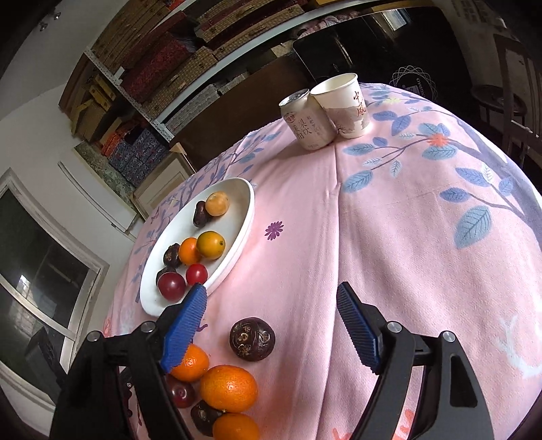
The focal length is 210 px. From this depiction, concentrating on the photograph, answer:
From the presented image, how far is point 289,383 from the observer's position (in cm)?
12.7

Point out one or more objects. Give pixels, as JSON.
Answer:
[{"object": "water chestnut", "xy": [252, 338]}]

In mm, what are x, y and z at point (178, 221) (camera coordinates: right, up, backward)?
(-189, 19, -392)

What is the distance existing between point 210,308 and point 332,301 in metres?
0.15

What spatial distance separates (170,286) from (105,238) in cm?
138.0

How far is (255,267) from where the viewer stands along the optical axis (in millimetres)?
230

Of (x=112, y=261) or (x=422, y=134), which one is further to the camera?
(x=112, y=261)

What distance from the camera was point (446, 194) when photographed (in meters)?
0.13

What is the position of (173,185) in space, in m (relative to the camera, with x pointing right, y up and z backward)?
(-0.650, 0.296, -1.248)

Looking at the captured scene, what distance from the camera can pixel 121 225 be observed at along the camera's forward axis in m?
1.28

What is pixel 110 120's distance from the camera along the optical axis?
1063 millimetres

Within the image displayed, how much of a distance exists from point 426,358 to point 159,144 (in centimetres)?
154.7

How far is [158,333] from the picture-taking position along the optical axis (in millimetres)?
69

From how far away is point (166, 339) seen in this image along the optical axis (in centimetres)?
6.7

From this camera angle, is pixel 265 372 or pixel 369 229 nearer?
pixel 265 372

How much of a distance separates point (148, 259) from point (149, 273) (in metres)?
0.03

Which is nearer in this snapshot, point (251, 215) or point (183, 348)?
point (183, 348)

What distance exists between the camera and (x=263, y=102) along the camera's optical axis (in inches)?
37.19
